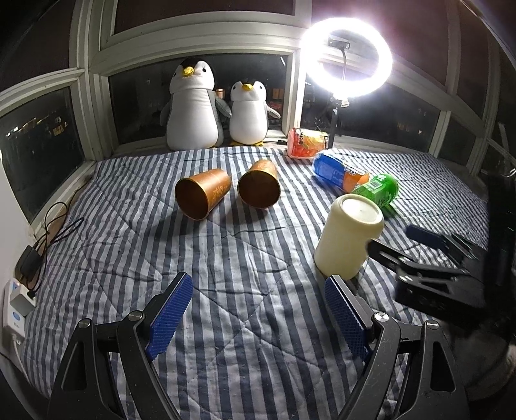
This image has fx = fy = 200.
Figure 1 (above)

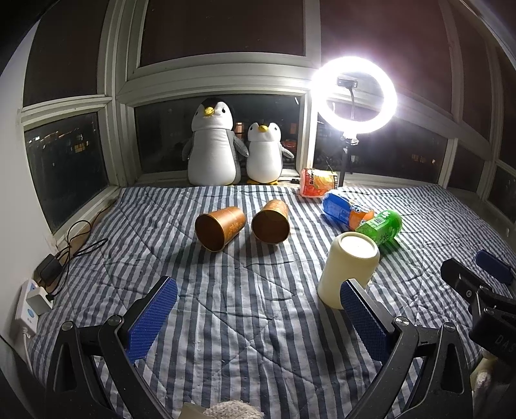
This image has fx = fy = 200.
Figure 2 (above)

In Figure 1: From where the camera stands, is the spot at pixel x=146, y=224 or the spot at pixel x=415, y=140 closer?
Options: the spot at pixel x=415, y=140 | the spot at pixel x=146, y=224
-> the spot at pixel x=146, y=224
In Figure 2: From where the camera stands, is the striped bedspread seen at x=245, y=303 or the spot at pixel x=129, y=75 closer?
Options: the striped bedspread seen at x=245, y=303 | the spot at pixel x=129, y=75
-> the striped bedspread seen at x=245, y=303
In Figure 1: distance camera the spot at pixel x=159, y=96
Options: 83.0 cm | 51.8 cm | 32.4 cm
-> 51.8 cm
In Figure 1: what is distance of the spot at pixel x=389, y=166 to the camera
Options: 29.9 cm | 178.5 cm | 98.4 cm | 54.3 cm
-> 54.3 cm
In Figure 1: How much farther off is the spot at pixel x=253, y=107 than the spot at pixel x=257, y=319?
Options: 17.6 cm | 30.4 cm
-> 30.4 cm
